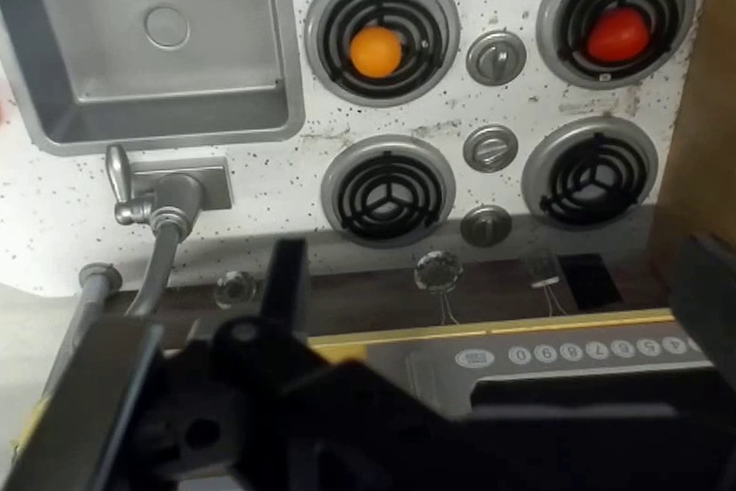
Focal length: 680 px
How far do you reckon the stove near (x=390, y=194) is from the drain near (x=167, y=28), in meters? About 0.266 meters
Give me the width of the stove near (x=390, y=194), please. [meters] About 0.131 meters
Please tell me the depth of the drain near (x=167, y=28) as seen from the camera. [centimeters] About 64.7 centimeters
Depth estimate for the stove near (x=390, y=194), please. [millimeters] About 663 millimeters
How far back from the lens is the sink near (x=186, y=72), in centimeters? About 67.3 centimeters
